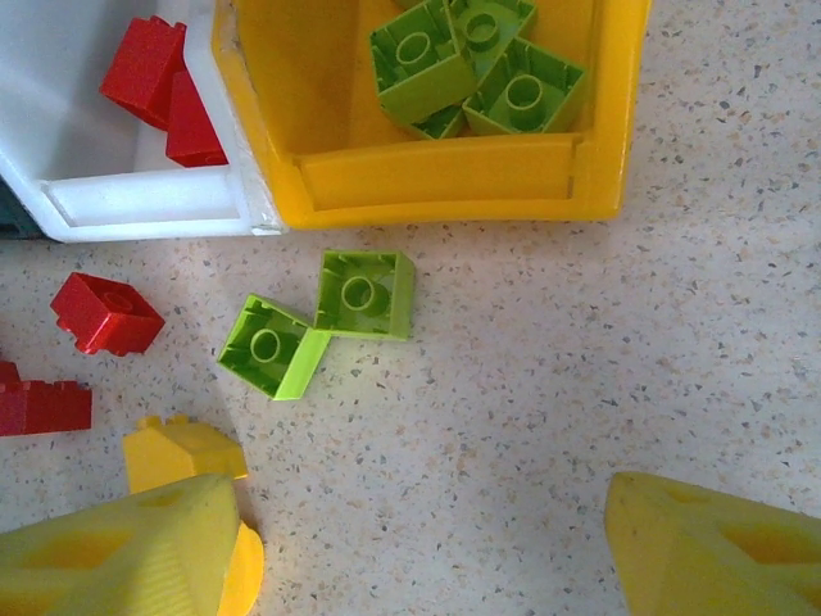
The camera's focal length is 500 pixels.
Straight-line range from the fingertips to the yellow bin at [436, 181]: four inches.
